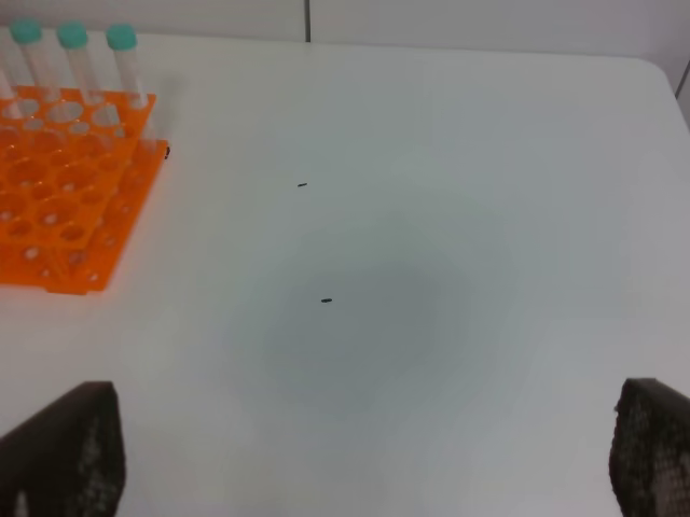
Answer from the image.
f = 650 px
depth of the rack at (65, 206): 45.5 cm
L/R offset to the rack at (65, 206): left: 19.6 cm
